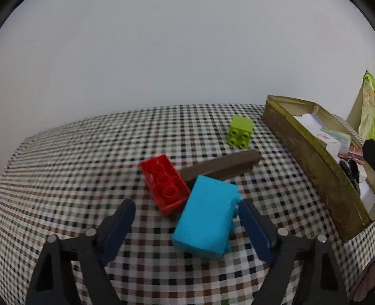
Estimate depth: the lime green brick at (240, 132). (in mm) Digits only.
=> 194
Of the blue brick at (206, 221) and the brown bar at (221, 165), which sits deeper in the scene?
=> brown bar
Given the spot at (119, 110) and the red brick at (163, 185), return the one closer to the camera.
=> red brick at (163, 185)
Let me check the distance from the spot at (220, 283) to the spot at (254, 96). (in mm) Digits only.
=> 350
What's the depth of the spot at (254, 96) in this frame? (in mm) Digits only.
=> 316
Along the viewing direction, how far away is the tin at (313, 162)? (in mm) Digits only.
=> 146
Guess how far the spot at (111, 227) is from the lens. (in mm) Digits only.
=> 70
